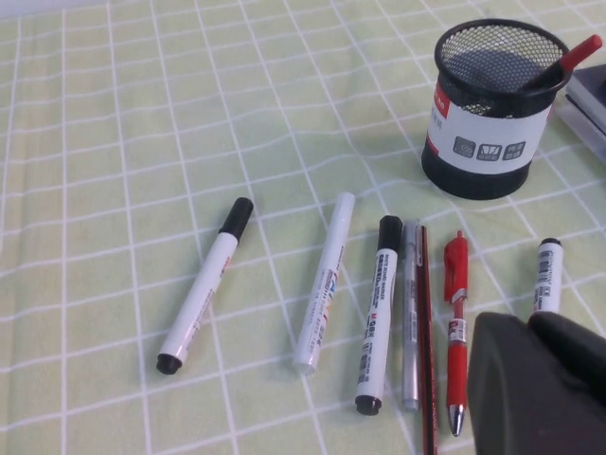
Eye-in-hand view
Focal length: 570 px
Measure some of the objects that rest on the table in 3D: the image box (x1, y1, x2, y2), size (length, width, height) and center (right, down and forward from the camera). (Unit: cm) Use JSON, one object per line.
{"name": "white marker", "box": [355, 215, 402, 416], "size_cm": [14.3, 1.7, 1.6], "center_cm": [5.0, 5.2, 37.0]}

